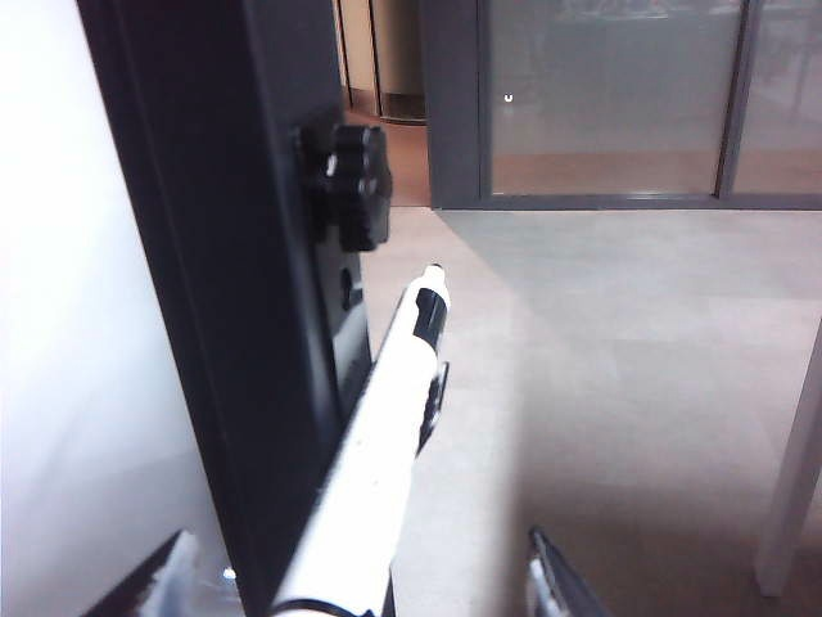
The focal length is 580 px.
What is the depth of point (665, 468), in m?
1.35
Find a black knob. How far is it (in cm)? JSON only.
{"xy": [357, 174], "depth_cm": 9.6}
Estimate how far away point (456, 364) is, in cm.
176.6
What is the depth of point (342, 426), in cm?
11.9
